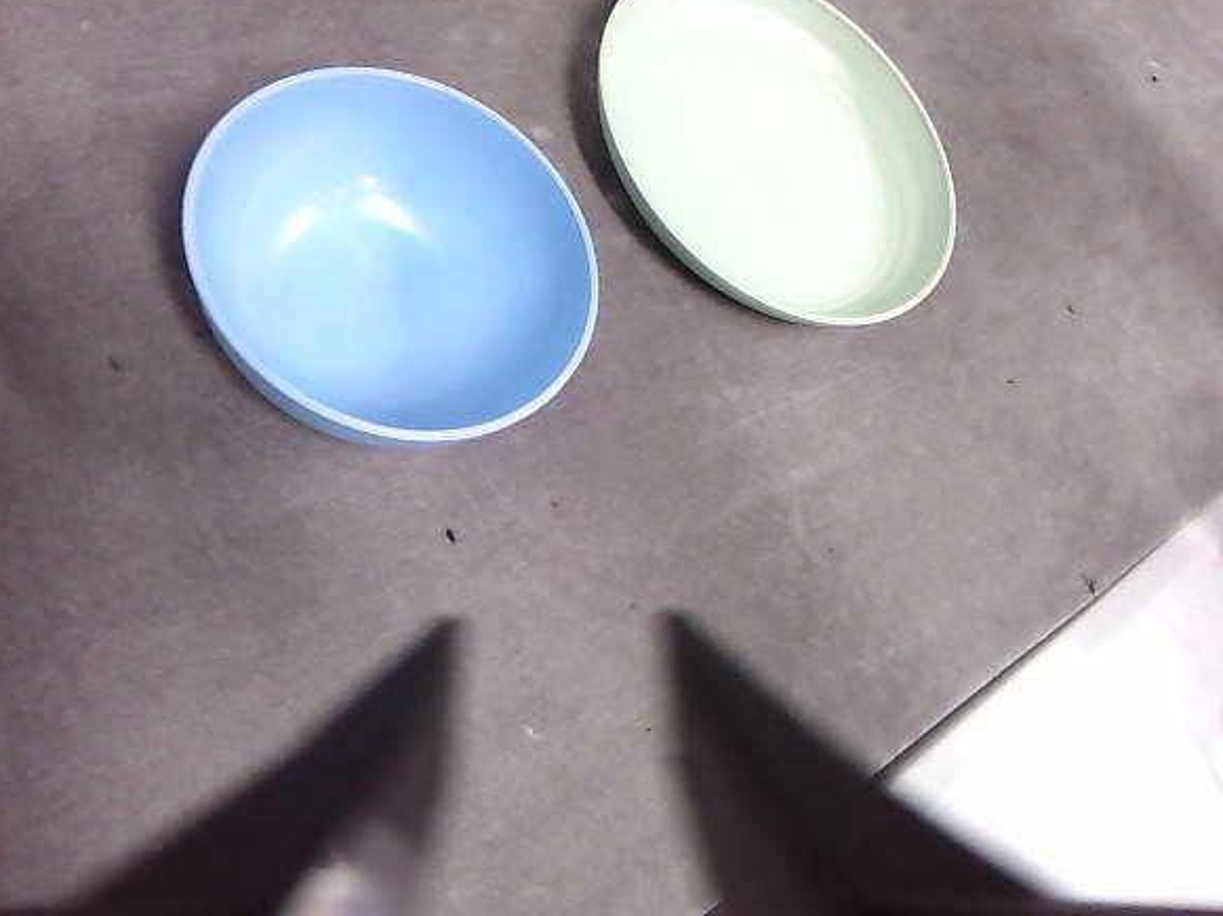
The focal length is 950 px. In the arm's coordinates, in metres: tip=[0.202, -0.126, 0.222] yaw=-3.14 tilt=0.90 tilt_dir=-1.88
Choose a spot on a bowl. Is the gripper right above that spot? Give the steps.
Bowl: pixel (392, 251)
Spot straight below the gripper: (327, 801)
Offset right in the picture ≈ -0.001 m
Offset up in the picture ≈ 0.188 m
Picture right, in the arm's axes = (cos(yaw), sin(yaw)) = (cos(-3.14), sin(-3.14)) = (-1.000, -0.002)
Picture up, in the arm's axes = (-sin(yaw), cos(yaw)) = (0.002, -1.000)
Move = offset right × picture right + offset up × picture up = -0.001 × (-1.000, -0.002) + 0.188 × (0.002, -1.000) = (0.001, -0.188) m
Target = tip + move = (0.202, -0.126) + (0.001, -0.188) = (0.203, -0.314) m
Distance to move = √(0.001² + (-0.188)²) = 0.188 m
Lined up (within 0.02 m)? 0.188 ≥ 0.02, so no
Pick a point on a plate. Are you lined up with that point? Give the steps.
Plate: pixel (775, 137)
Spot straight below the gripper: (327, 801)
Offset right in the picture ≈ 0.187 m
Offset up in the picture ≈ 0.317 m
Picture right, in the arm's axes = (cos(yaw), sin(yaw)) = (cos(-3.14), sin(-3.14)) = (-1.000, -0.002)
Picture up, in the arm's axes = (-sin(yaw), cos(yaw)) = (0.002, -1.000)
Move = offset right × picture right + offset up × picture up = 0.187 × (-1.000, -0.002) + 0.317 × (0.002, -1.000) = (-0.186, -0.317) m
Target = tip + move = (0.202, -0.126) + (-0.186, -0.317) = (0.016, -0.443) m
Distance to move = √((-0.186)² + (-0.317)²) = 0.368 m
Lined up (within 0.02 m)? 0.368 ≥ 0.02, so no
